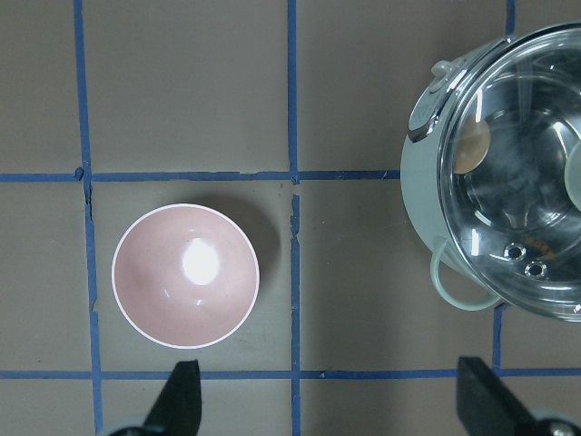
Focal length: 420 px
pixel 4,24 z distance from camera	47 centimetres.
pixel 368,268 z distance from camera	49 centimetres.
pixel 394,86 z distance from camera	47 centimetres.
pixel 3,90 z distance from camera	48 centimetres.
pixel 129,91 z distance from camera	48 centimetres.
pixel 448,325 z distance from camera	50 centimetres.
